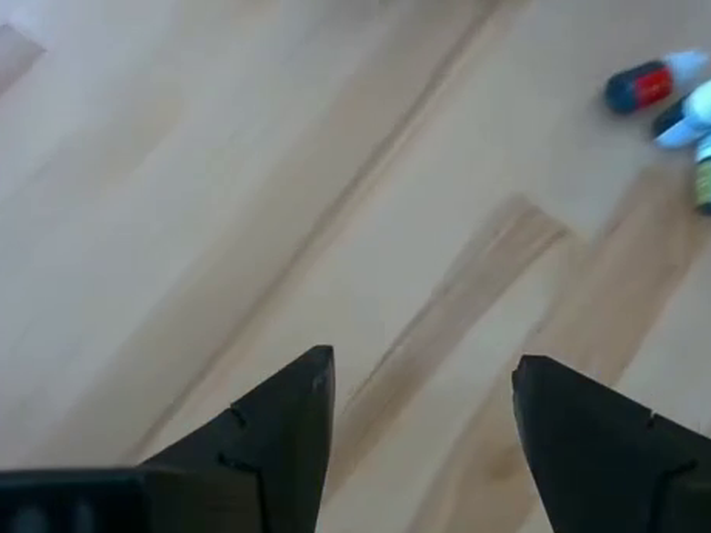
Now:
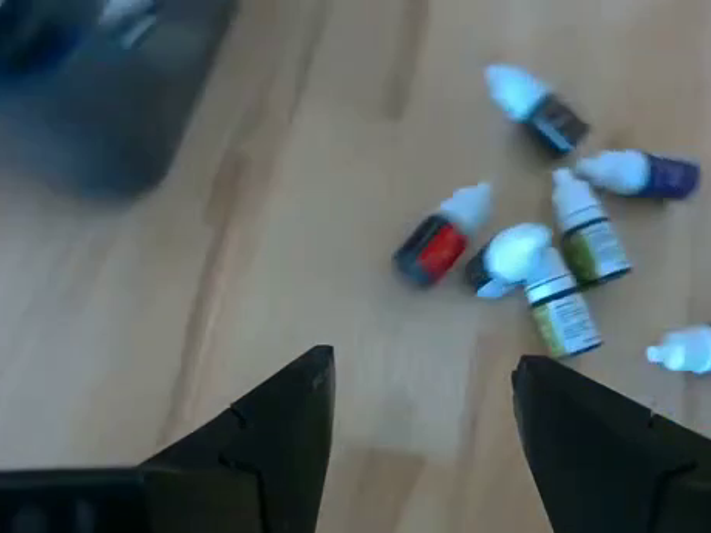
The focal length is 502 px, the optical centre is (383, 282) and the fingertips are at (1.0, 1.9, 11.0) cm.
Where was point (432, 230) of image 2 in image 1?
[651, 68]
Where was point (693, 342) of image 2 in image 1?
out of view
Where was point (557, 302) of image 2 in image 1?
out of view
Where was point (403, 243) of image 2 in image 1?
[622, 71]
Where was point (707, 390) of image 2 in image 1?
out of view
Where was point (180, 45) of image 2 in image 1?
out of view
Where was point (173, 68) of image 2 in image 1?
out of view
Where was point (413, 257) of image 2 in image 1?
[629, 80]
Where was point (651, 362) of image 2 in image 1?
out of view
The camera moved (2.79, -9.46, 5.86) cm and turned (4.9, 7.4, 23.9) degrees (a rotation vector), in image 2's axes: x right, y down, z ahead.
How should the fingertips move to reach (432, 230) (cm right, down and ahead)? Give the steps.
In image 1: (651, 68)
Lens distortion: small
Corrected for the turn = (651, 68) rotated by (-4.9, -7.4, -23.9) degrees = (476, 55)
Disparity in y = 55 − 230 = -175 px
Pixels from centre = 55 − 282 = -227 px
Depth = (focal length × move down − pixels from centre × move ahead) / disparity = (502 × (-9.46) − (-227) × 5.86) / (-175) = (-4748.92 − (-1330.22)) / (-175) = -3418.7 / (-175) = 19.5 cm
Right of the camera = (x − centre x) × depth / focal length = (432 − 383) × 19.5 / 502 = 1.9 cm
Down from the camera = (y − centre y) × depth / focal length = (230 − 282) × 19.5 / 502 = -2.0 cm
Offset = (right, down, depth) − fingertips = (1.9, -2.0, 19.5) − (1.0, 1.9, 11.0) = (0.9, -3.9, 8.5) cm
Would the fingertips close on that exact spot? no
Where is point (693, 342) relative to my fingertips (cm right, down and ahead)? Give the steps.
In image 1: out of view, so can't triangulate
Depth by eye ≈ 18.8 cm
Right of the camera = (x − centre x) × depth / focal length = (693 − 383) × 18.8 / 502 = 11.6 cm
Down from the camera = (y − centre y) × depth / focal length = (342 − 282) × 18.8 / 502 = 2.2 cm
Offset = (right, down, depth) − fingertips = (11.6, 2.2, 18.8) − (1.0, 1.9, 11.0) = (10.6, 0.3, 7.8) cm
Would the fingertips close on that exact spot? no
